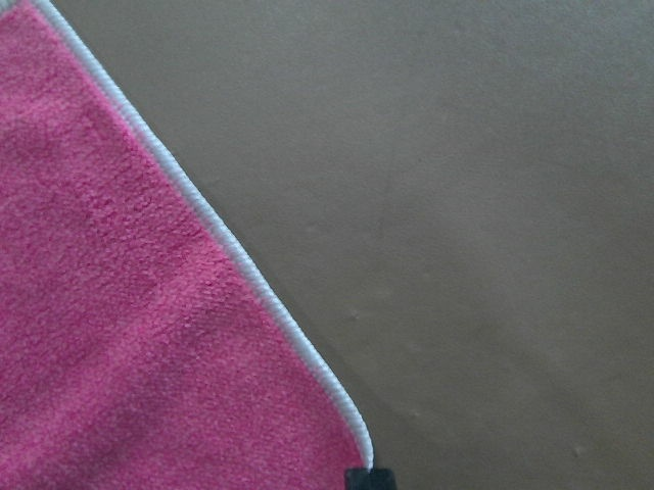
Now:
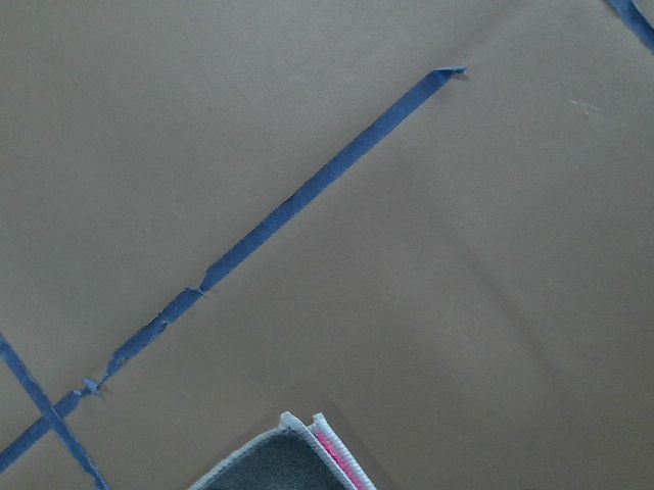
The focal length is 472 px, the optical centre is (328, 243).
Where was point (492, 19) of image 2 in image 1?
out of view
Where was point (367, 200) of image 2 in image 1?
out of view
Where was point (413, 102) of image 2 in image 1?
out of view
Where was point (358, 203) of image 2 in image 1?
out of view
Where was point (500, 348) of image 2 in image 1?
out of view
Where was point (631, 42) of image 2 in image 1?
out of view
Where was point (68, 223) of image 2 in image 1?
out of view
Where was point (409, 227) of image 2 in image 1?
out of view
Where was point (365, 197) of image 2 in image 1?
out of view
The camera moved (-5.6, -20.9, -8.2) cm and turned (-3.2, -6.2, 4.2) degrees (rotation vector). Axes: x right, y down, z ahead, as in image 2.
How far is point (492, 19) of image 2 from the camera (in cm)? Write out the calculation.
In image 1: out of view, so can't triangulate
Depth by eye ~ 24.7 cm
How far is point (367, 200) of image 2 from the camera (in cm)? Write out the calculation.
In image 1: out of view, so can't triangulate
Depth by eye ~ 26.0 cm
